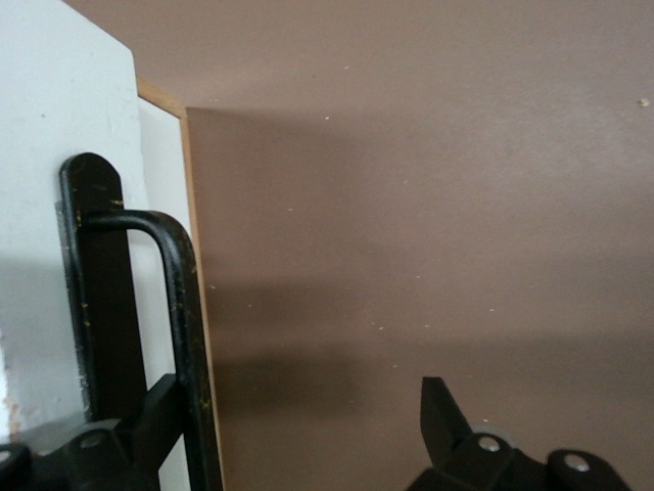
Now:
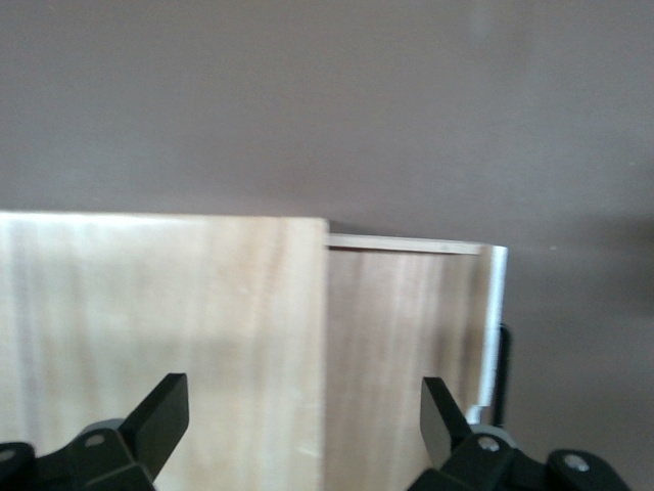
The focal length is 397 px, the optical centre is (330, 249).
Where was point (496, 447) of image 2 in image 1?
on the gripper
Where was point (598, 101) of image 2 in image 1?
out of view
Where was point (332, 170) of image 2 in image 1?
[199, 20]
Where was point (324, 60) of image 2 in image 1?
out of view
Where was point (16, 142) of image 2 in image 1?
out of view
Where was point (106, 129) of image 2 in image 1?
out of view
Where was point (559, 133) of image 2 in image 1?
out of view
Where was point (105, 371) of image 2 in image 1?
out of view
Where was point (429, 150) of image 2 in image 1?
out of view
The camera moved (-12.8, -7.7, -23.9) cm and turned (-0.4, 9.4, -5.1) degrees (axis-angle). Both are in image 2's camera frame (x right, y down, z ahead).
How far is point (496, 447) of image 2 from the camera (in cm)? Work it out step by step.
Same point in image 1: it moves with the camera, so can't triangulate
Depth by eye ≈ 10.2 cm
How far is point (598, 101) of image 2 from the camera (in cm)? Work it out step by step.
Same point in image 1: out of view, so can't triangulate
Depth by eye ≈ 51.0 cm
